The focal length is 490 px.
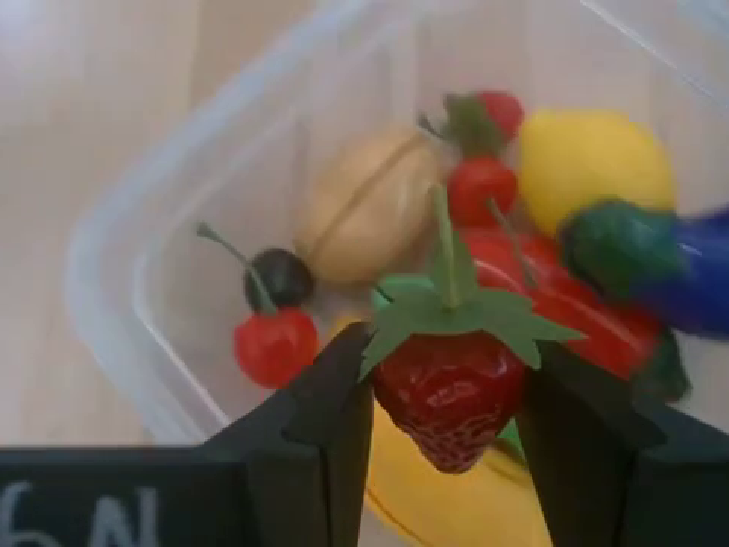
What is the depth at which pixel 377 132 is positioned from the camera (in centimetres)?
15.8

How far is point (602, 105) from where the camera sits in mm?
189

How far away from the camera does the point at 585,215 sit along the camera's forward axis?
125 millimetres

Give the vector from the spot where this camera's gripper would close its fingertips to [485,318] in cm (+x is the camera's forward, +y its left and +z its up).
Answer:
(-2.1, -0.7, 1.0)

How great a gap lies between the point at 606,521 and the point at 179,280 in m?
0.166

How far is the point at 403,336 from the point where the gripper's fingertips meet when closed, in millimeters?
24

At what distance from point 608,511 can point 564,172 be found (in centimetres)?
10.6

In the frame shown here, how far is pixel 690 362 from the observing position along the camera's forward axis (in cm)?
16.6

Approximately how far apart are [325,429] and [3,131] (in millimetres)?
222

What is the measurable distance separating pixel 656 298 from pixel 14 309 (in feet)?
0.730

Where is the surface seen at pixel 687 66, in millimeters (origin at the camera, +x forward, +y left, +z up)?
(189, -129, 83)

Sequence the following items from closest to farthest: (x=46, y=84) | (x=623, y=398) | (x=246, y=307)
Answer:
(x=623, y=398)
(x=246, y=307)
(x=46, y=84)

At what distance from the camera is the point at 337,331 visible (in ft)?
0.544

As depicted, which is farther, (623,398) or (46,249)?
(46,249)

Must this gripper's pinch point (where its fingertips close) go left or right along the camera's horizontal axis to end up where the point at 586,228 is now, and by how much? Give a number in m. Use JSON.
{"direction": "right", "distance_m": 0.042}

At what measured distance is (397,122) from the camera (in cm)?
19.6

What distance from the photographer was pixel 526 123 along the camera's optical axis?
0.523 ft

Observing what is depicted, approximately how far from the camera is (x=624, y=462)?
5.7 centimetres

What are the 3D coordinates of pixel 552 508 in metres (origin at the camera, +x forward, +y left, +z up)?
(0.078, -0.030, -0.038)

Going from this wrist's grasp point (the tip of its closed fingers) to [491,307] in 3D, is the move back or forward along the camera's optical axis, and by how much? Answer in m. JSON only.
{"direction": "back", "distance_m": 0.020}

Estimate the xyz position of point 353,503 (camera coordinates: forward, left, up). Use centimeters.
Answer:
(9.3, 0.2, -4.3)

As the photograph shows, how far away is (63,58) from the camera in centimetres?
21.6

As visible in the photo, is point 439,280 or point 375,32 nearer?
point 439,280

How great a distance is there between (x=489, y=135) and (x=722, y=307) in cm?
8.5

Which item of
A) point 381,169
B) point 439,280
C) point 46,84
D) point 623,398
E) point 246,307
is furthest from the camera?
point 46,84

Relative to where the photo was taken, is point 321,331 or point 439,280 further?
point 321,331

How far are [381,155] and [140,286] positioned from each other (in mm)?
107
